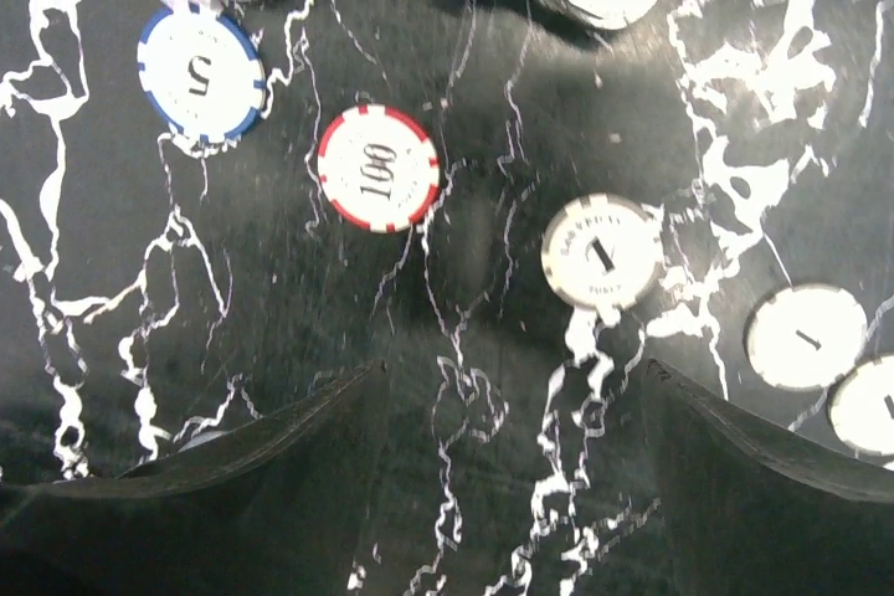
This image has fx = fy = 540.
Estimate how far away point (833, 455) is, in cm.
8.2
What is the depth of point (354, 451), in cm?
12.0
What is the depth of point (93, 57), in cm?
17.0
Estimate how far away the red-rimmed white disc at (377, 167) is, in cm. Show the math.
True size ≈ 4.0 cm
Endpoints: (324, 134), (432, 202)
Apparent size = √((432 − 324)² + (202 − 134)²) = 128 px
Distance = focal length × true size ÷ apparent size = 540 × 4.0 ÷ 128 = 16.9 cm
